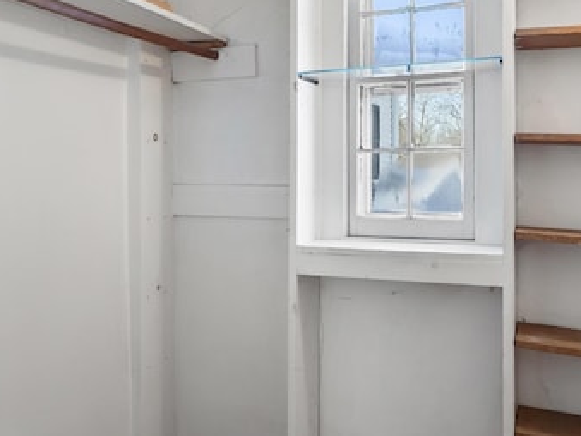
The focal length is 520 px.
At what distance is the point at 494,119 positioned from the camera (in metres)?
1.85

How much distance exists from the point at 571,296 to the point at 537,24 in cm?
98

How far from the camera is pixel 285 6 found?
220cm

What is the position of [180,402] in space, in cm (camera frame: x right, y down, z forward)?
(-49, 83, 257)

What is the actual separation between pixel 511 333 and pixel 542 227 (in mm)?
394

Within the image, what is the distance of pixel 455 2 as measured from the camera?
1.90 metres

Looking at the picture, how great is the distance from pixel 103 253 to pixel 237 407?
89cm

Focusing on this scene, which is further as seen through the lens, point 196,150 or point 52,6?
point 196,150

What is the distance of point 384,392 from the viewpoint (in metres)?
2.15

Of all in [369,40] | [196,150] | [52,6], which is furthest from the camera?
[196,150]

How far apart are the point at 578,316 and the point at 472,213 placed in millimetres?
513

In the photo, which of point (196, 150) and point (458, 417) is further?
point (196, 150)

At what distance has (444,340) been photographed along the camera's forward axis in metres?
2.03

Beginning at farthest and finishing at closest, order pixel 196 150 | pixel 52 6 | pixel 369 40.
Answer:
pixel 196 150 → pixel 369 40 → pixel 52 6

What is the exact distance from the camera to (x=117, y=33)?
7.10 ft

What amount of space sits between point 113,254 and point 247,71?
0.96m

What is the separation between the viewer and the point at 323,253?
1964mm

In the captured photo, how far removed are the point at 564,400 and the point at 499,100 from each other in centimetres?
110

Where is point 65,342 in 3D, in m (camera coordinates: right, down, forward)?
(-0.82, 0.45, 2.10)

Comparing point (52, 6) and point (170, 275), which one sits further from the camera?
point (170, 275)

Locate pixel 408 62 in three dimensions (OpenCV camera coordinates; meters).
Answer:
(0.47, -0.62, 1.98)

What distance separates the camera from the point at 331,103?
2128 mm

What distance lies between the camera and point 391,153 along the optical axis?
208 centimetres
